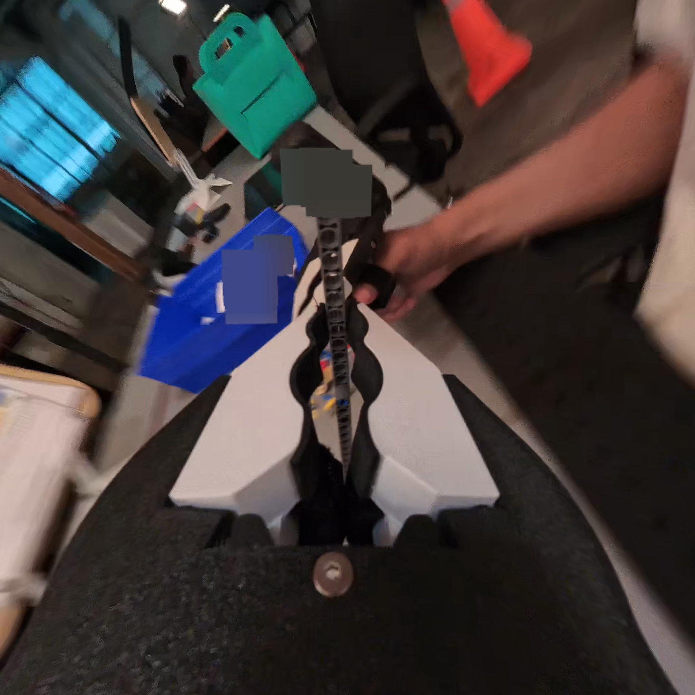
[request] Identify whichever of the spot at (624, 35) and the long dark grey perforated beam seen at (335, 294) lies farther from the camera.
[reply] The spot at (624, 35).
